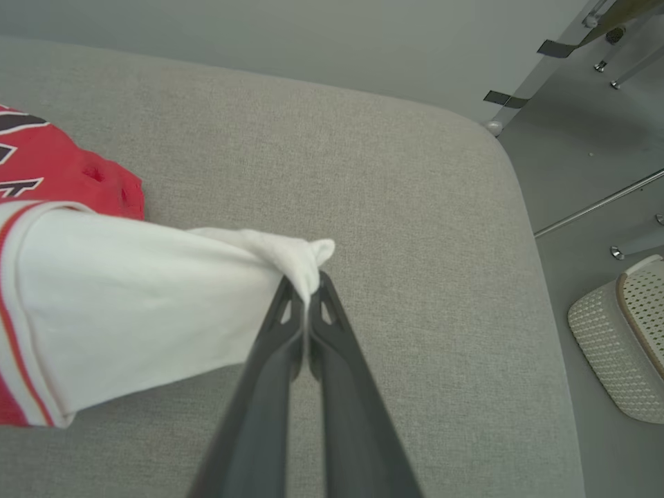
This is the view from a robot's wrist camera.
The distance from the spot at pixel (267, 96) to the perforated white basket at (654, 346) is 0.747 meters.
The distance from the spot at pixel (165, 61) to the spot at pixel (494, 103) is 0.503 meters.
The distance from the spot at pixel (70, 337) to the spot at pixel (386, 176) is 0.296 meters.
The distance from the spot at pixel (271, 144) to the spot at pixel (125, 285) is 0.248 meters.
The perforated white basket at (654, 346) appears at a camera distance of 0.617 meters.
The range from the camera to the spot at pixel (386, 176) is 0.343 meters.
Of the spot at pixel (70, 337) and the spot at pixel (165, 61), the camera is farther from the spot at pixel (165, 61).
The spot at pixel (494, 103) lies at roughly 0.579 meters from the camera.
